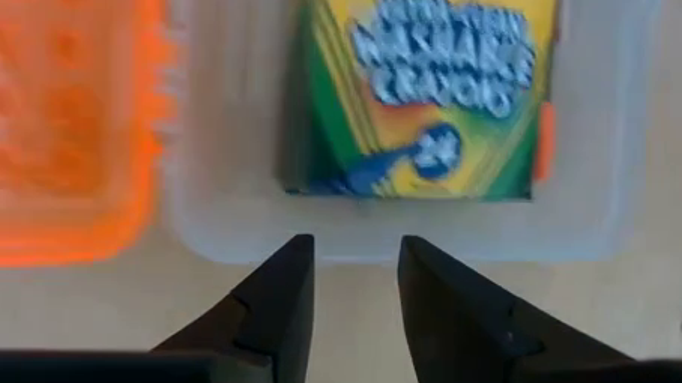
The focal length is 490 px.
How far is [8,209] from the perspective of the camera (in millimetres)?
130

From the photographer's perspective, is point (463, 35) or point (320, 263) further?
point (320, 263)

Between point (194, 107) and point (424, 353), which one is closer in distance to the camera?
point (424, 353)

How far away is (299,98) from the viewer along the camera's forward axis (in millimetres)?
127

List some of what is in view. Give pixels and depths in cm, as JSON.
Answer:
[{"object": "crayon box", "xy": [458, 44], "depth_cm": 12.7}]

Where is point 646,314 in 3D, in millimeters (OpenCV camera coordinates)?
(120, 48, 198)

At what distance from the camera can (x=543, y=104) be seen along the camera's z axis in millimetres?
141

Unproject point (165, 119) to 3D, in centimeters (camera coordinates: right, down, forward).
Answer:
(-5.0, -2.1, 13.7)

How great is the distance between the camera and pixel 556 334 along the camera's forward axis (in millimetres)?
65

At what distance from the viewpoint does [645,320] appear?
19.8cm

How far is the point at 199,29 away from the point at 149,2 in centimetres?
1.5

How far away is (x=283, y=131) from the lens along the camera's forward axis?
0.143 meters

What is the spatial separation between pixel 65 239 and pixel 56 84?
0.044 meters

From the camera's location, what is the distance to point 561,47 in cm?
17.7

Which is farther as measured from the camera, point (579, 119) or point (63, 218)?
point (579, 119)

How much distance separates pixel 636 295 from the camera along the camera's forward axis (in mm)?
196

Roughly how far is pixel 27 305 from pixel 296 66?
0.350 feet

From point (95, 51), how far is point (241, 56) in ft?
0.136
